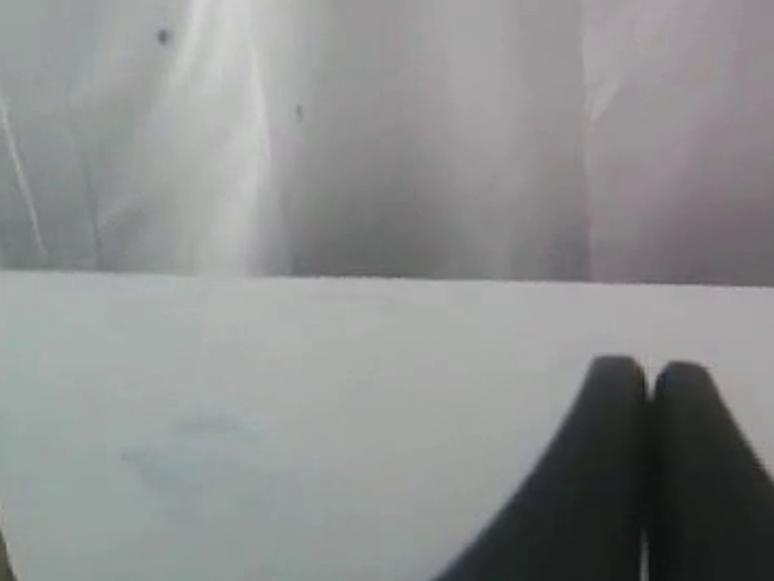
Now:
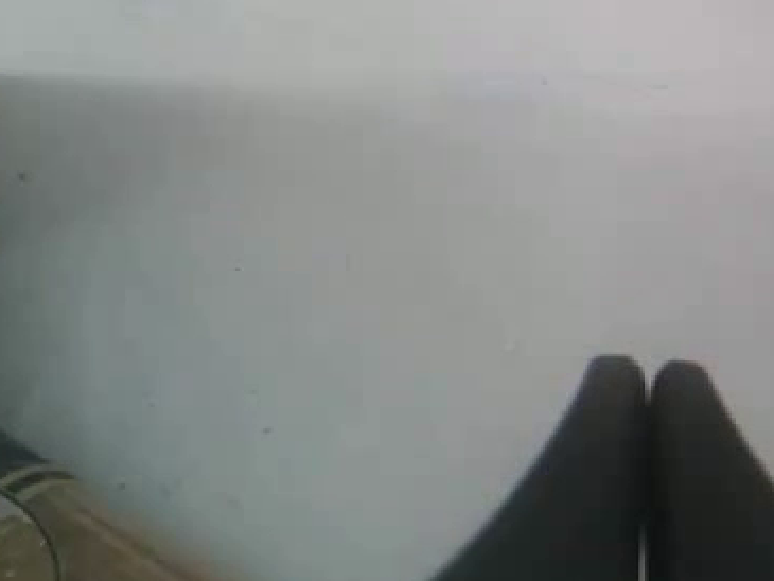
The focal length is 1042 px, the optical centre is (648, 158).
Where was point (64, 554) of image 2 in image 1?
out of view
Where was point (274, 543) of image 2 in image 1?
out of view
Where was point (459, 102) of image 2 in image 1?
out of view
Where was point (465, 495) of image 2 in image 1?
out of view
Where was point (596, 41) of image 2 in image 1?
hidden
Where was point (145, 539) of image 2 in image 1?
out of view
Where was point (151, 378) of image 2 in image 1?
out of view
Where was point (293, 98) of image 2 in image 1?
out of view
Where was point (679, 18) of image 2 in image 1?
hidden
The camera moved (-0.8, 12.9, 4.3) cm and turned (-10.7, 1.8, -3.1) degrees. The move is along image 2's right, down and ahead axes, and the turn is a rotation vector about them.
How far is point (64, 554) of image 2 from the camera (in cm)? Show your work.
Match in image 1: out of view, so can't triangulate
Depth ≈ 23.5 cm
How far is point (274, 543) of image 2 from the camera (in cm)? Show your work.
Match in image 1: out of view, so can't triangulate
Depth ≈ 28.1 cm
